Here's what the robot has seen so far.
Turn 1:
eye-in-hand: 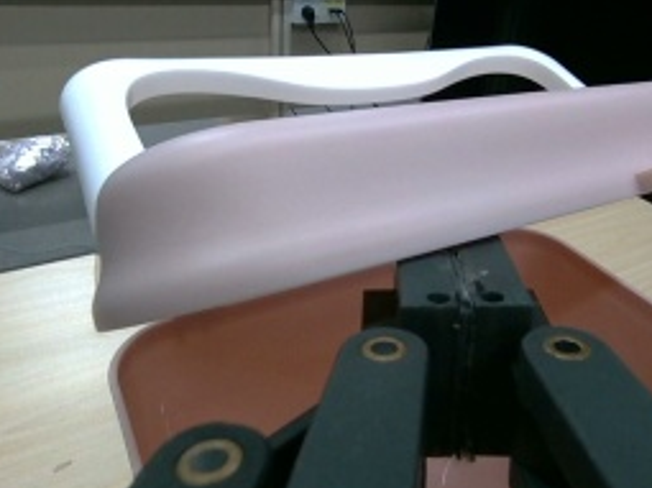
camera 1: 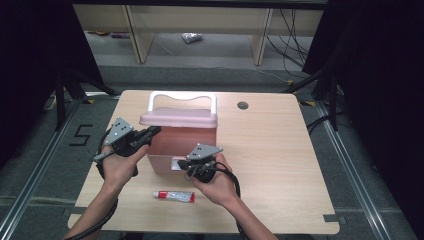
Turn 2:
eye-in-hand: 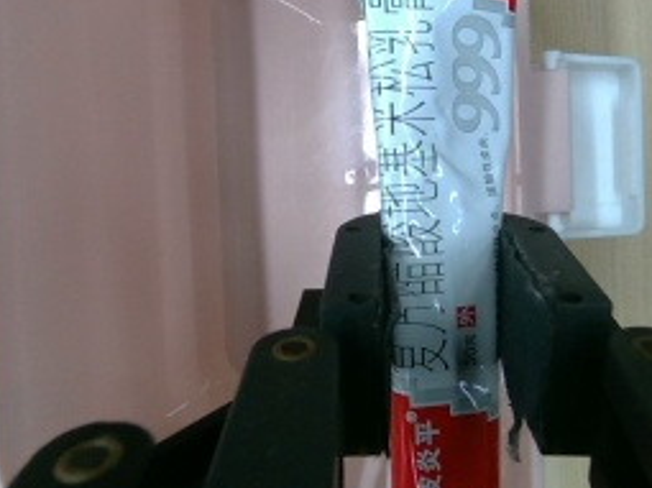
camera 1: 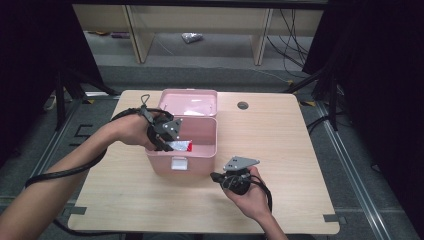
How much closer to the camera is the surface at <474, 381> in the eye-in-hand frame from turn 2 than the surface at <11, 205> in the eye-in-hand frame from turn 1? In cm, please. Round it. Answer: 172
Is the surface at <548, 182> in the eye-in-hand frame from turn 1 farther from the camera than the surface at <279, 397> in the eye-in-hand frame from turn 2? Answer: yes
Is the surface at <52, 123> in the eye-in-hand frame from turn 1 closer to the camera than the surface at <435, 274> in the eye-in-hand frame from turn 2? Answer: no
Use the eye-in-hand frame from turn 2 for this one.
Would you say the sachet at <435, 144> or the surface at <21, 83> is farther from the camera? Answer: surface at <21, 83>
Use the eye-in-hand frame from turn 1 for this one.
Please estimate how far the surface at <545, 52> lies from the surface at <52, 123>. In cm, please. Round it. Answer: 124
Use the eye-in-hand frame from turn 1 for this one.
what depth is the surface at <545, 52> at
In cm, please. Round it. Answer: 127
